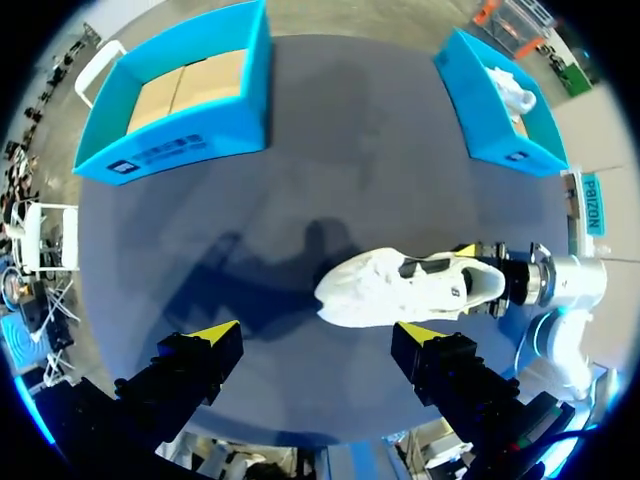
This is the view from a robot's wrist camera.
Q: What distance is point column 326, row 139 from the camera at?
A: 0.319 meters
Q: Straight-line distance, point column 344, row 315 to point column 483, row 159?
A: 0.434 meters
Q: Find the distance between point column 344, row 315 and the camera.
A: 0.264 meters
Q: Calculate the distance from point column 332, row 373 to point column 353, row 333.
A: 0.089 meters
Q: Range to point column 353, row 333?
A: 0.328 meters
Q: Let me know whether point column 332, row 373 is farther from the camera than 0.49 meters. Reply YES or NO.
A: NO
